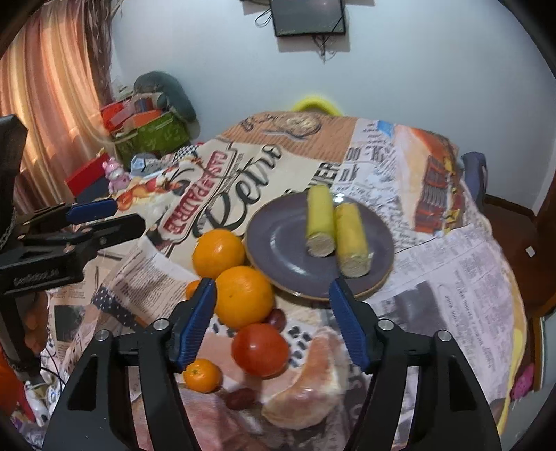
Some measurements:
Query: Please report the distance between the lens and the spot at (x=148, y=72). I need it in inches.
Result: about 44.2 inches
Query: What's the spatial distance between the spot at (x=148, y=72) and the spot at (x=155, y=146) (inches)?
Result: about 26.9 inches
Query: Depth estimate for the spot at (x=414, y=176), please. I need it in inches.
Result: about 13.0 inches
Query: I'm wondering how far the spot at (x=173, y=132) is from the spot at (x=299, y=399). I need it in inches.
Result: about 66.0 inches
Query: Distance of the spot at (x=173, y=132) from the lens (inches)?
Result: about 53.7 inches
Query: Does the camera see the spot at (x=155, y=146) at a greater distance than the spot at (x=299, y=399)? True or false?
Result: true
